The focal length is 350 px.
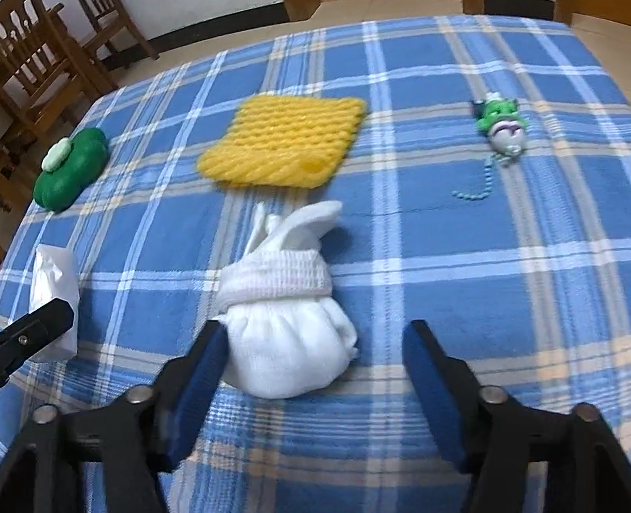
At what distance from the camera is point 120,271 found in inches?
7.77

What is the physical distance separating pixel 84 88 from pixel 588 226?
1.672 meters

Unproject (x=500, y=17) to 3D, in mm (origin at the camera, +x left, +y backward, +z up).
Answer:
(-173, -233, 218)

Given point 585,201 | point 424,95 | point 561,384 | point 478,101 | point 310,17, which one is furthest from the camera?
point 310,17

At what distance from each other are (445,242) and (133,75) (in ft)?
7.785

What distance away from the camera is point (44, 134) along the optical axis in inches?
39.69

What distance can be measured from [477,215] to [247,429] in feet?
0.460

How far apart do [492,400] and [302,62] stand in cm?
27.6

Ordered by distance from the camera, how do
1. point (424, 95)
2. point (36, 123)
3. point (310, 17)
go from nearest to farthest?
point (424, 95)
point (36, 123)
point (310, 17)

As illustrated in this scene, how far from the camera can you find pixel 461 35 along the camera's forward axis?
0.228 m

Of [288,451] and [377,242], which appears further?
[377,242]

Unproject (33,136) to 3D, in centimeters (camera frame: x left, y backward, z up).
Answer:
(110.4, -97.0, 45.2)

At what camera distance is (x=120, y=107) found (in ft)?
1.073

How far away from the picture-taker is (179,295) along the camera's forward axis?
0.577 ft

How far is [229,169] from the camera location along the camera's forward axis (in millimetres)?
184

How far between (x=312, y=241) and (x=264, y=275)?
27mm

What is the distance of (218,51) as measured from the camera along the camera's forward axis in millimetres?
1584

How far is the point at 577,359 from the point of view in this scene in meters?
0.107

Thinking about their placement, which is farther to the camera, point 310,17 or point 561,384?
point 310,17

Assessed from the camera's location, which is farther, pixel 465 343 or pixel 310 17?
pixel 310 17

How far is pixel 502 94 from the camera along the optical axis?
184 mm

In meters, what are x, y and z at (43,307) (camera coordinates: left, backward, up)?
(0.144, -0.143, -0.030)

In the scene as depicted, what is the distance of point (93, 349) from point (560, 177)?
11.04 inches
